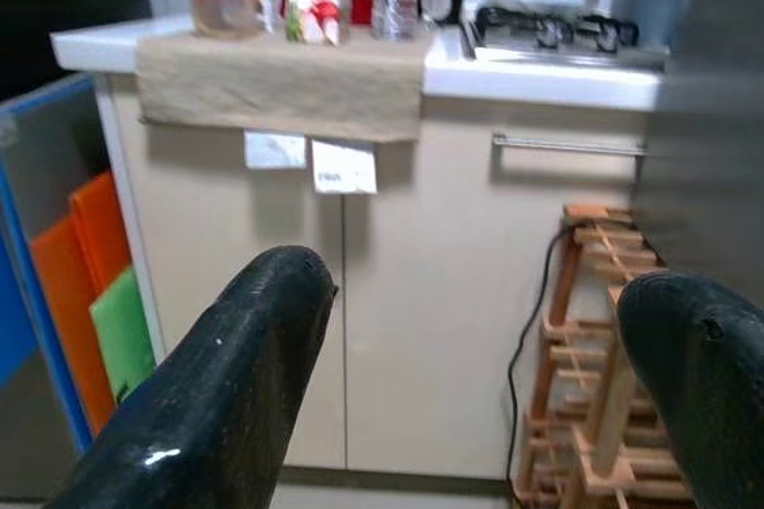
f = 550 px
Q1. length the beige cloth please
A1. About 31.8cm.

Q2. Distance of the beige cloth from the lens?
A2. About 60.9cm.

